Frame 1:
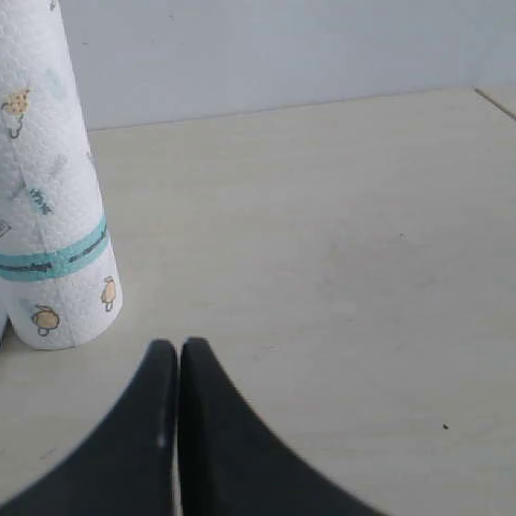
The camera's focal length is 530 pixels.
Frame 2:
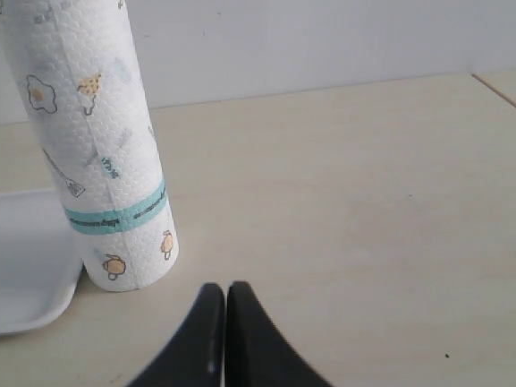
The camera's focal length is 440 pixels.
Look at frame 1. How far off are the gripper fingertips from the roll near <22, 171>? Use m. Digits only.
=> 0.21
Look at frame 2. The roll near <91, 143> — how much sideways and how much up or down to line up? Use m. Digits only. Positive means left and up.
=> [0.09, 0.00]
